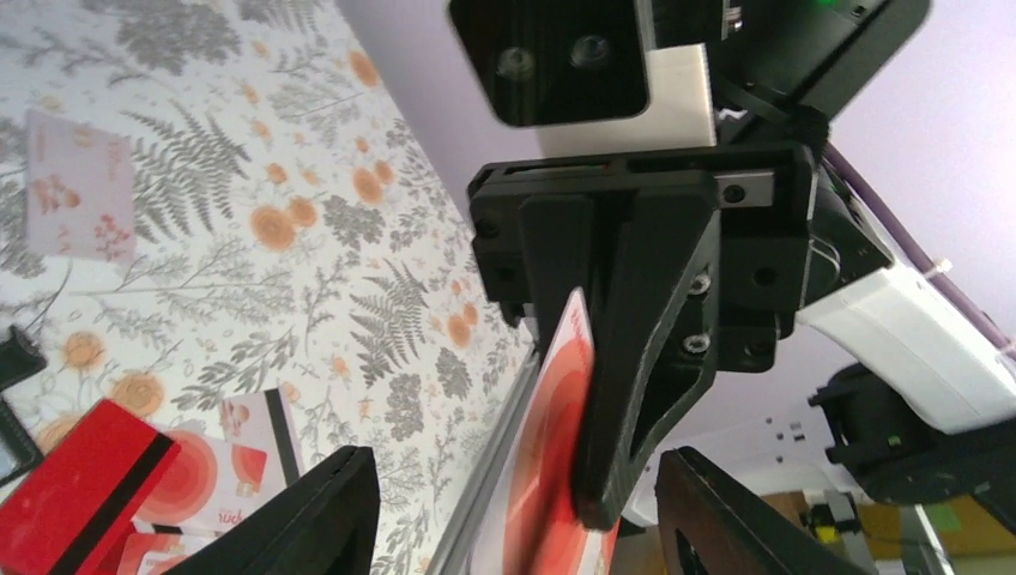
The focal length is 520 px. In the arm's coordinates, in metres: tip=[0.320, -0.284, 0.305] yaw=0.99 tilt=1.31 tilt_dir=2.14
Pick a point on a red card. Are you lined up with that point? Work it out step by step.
Red card: pixel (72, 506)
Where the gripper would land, going straight down: (520, 473)
Gap right in the picture ≈ 0.022 m (measured in the arm's xy plane; from this camera angle, the point appears left of the landing spot)
Gap up in the picture ≈ 0.041 m (measured in the arm's xy plane; from this camera angle, the point appears below the landing spot)
Picture right, in the arm's axes = (cos(yaw), sin(yaw)) = (cos(0.99), sin(0.99)) = (0.549, 0.836)
Picture up, in the arm's axes = (-sin(yaw), cos(yaw)) = (-0.836, 0.549)
Move = gap right × picture right + gap up × picture up = 0.022 × (0.549, 0.836) + 0.041 × (-0.836, 0.549) = (-0.022, 0.041) m
New position = tip + move = (0.320, -0.284) + (-0.022, 0.041) = (0.298, -0.243) m
Distance to move = √((-0.022)² + 0.041²) = 0.047 m
Lined up (within 0.02 m)? 0.047 ≥ 0.02, so no
